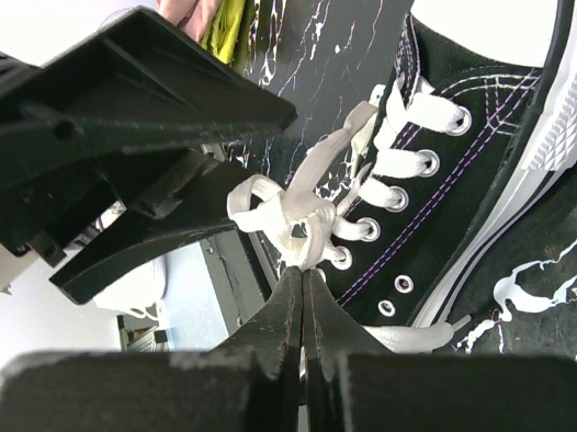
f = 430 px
Pixel (274, 166) is farther from the camera than pixel (502, 13) by 0.258 m.
Pixel (144, 303) appears at a camera distance of 0.956 m.
From the lens, pixel (490, 185) is about 0.145 m away.
The range from the camera to pixel (573, 297) is 0.152 m.
The camera is separated from pixel (377, 79) by 0.246 m.
Pixel (362, 77) has a depth from the camera of 0.259 m.
The distance from pixel (377, 79) to pixel (573, 297) is 0.153 m.
